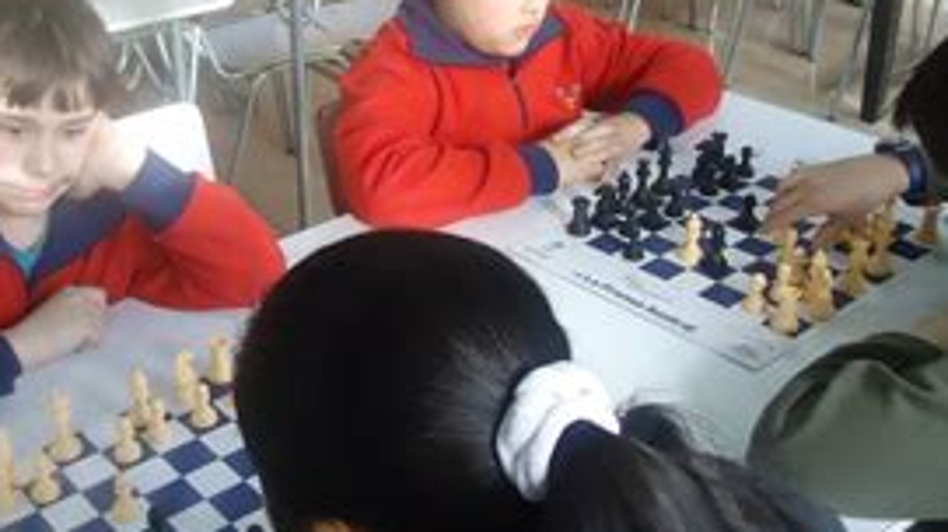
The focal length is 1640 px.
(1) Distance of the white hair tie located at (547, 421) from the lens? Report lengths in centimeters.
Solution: 99.8 centimeters
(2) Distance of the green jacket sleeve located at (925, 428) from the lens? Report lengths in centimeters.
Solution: 131.5 centimeters
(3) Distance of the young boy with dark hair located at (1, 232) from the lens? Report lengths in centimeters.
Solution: 171.7 centimeters
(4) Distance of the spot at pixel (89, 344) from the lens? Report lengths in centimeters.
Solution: 165.1 centimeters
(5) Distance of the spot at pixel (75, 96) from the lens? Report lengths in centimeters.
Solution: 169.7 centimeters
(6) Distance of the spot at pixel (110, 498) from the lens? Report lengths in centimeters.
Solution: 143.5 centimeters
